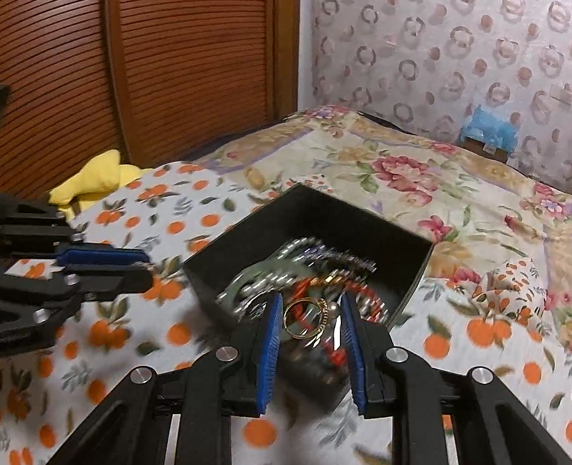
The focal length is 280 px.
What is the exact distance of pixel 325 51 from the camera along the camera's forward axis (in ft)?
6.03

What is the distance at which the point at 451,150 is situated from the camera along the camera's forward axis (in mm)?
1057

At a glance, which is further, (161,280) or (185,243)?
(185,243)

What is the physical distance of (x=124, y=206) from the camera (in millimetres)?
341

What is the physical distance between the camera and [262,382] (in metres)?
0.07

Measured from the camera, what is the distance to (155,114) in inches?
32.60

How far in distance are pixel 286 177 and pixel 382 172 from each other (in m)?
0.34

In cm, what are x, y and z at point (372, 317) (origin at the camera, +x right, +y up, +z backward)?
(5.9, -5.9, -18.3)

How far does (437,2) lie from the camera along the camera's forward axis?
45.05 inches

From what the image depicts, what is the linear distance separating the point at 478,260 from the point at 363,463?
63.7 cm

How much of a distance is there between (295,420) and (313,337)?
5.7 cm

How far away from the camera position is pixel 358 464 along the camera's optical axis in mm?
125

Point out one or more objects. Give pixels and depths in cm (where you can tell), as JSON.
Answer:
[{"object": "gold ring", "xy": [306, 317]}, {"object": "slatted wardrobe door", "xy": [129, 35], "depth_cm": 60.5}, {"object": "black open box", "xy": [410, 289], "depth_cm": 15.6}]

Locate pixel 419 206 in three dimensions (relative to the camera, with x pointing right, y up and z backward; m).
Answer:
(0.395, 0.079, -0.778)

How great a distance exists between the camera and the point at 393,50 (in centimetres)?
153.7

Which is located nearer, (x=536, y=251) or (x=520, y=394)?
(x=520, y=394)

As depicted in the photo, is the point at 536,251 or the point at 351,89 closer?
the point at 536,251

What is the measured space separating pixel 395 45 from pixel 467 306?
6.398ft
